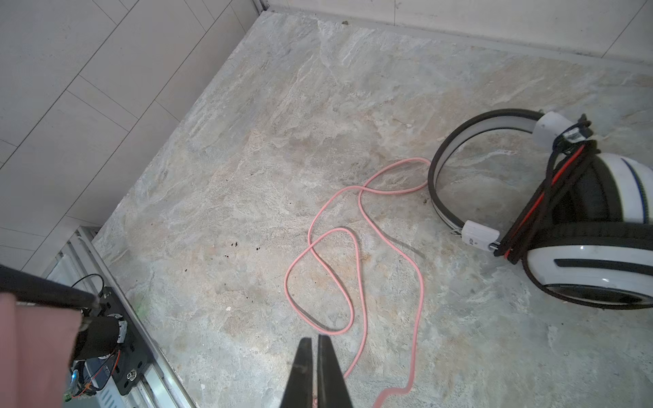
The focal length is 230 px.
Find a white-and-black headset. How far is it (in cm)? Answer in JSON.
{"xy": [579, 237], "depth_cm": 19.9}
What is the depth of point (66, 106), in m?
0.469
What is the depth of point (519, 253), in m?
0.237
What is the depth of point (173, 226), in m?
0.479
